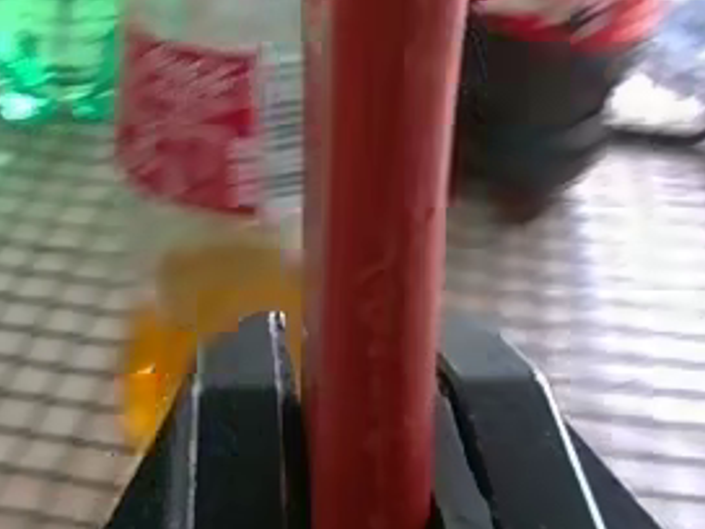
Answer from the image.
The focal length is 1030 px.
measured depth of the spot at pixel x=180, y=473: 0.07 meters
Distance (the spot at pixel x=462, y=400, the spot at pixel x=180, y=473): 0.02 meters
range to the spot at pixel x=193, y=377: 0.08 meters
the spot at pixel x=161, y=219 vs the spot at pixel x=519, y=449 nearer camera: the spot at pixel x=519, y=449
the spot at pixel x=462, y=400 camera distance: 0.08 meters
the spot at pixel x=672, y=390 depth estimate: 0.30 meters
